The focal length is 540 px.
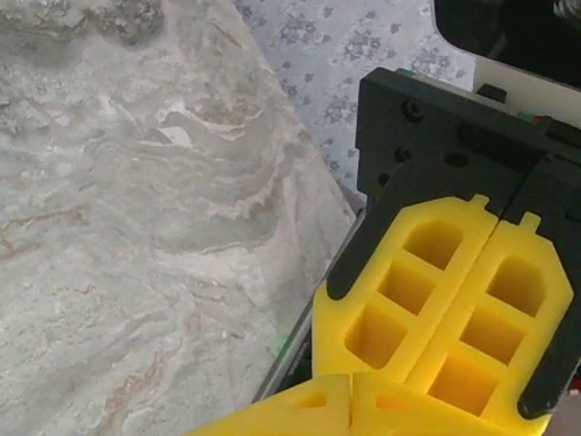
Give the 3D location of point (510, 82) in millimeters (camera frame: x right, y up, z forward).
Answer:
(56, 35, 131)

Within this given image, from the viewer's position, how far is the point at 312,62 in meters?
0.695

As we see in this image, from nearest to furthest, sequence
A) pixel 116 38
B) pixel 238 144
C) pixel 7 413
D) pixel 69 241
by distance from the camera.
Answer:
pixel 7 413
pixel 69 241
pixel 116 38
pixel 238 144

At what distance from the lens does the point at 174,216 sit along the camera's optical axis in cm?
42.9

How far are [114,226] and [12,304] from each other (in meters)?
0.089

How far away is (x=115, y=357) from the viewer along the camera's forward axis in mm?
344

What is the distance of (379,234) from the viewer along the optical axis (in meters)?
0.116

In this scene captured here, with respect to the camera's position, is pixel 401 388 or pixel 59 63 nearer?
pixel 401 388

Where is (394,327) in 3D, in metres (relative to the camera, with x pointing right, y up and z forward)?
(0.021, -0.022, 0.107)

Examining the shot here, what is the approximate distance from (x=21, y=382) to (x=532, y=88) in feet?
0.937

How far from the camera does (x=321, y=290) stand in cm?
11.3

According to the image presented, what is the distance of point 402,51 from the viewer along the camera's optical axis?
0.647 meters

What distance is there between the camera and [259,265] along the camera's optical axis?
1.620 ft

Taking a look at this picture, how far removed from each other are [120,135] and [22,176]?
0.091m

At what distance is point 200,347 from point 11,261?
0.145 metres

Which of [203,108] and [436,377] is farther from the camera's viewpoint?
[203,108]

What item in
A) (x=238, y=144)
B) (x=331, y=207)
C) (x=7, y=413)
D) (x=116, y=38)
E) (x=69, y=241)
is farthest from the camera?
(x=331, y=207)

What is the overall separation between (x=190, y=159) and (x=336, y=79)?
0.972ft

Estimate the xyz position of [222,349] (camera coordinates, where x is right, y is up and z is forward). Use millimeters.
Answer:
(-51, -100, 419)

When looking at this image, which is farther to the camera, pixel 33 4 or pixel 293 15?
pixel 293 15

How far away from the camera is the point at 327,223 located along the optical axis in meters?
0.631

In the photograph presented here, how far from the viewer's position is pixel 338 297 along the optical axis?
0.111 m

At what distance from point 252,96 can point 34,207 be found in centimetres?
30.8
